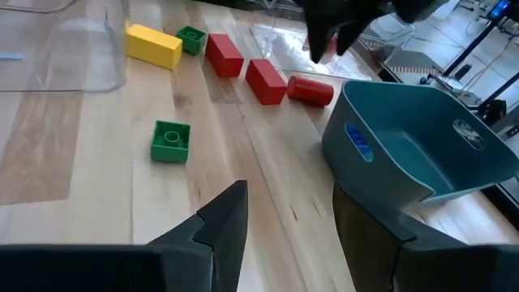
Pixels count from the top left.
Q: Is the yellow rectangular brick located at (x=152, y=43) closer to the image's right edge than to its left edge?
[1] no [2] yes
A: 1
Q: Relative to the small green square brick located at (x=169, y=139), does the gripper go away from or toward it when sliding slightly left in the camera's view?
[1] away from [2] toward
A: 2
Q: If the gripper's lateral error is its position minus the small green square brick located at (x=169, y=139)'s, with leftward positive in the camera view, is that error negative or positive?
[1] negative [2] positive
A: 1
